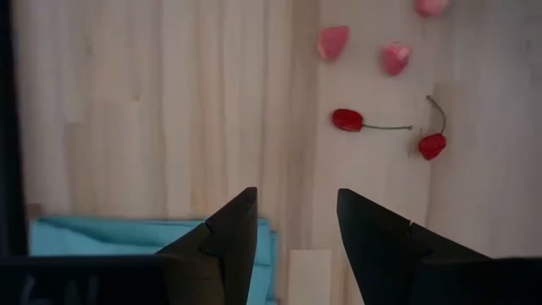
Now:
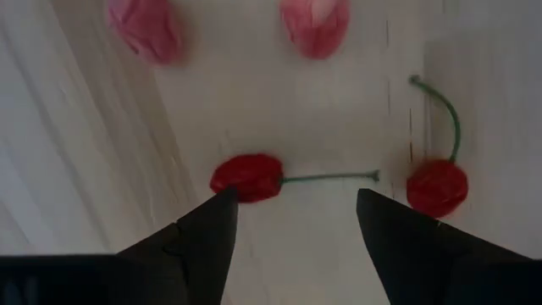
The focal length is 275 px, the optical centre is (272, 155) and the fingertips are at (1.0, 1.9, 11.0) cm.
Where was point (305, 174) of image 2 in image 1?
[372, 125]
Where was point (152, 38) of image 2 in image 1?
[330, 51]
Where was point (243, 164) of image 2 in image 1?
[347, 112]
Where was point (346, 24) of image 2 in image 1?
[407, 64]
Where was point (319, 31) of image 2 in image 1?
[399, 63]
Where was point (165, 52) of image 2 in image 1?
[330, 58]
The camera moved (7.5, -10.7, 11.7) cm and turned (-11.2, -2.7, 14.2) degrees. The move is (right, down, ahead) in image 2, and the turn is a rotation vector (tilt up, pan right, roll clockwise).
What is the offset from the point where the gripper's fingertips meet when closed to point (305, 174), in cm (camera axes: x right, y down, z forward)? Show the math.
In image 1: (372, 125)
Lens distortion: small
With the camera's turn undone = (372, 125) rotated by (11.2, 2.7, -14.2) degrees = (374, 41)
Shift in y = 41 - 174 = -133 px
Pixels from centre = 41 - 155 = -114 px
Depth = (focal length · move down - pixels from centre · move ahead) / shift = (275 · (-10.7) - (-114) · 11.7) / (-133) = (-2942.5 - (-1333.8)) / (-133) = -1608.7 / (-133) = 12.1 cm
Right of the camera = (x - centre x) · depth / focal length = (305 - 272) · 12.1 / 275 = 1.5 cm
Down from the camera = (y - centre y) · depth / focal length = (174 - 155) · 12.1 / 275 = 0.8 cm
Offset = (right, down, depth) - fingertips = (1.5, 0.8, 12.1) - (1.0, 1.9, 11.0) = (0.5, -1.1, 1.1) cm
Between the fingers? maybe
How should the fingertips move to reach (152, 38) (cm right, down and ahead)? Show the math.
In image 1: (330, 51)
Lens distortion: small
With the camera's turn undone = (330, 51) rotated by (11.2, 2.7, -14.2) degrees = (313, -32)
Shift in x = 313 - 152 = 161 px
Pixels from centre = 313 - 272 = 41 px
Depth = (focal length · move right - pixels from centre · move ahead) / shift = (275 · 7.5 - 41 · 11.7) / 161 = (2062.5 - 479.7) / 161 = 1582.8 / 161 = 9.8 cm
Right of the camera = (x - centre x) · depth / focal length = (152 - 272) · 9.8 / 275 = -4.3 cm
Down from the camera = (y - centre y) · depth / focal length = (38 - 155) · 9.8 / 275 = -4.2 cm
Offset = (right, down, depth) - fingertips = (-4.3, -4.2, 9.8) - (1.0, 1.9, 11.0) = (-5.3, -6.1, -1.2) cm
Between the fingers? no
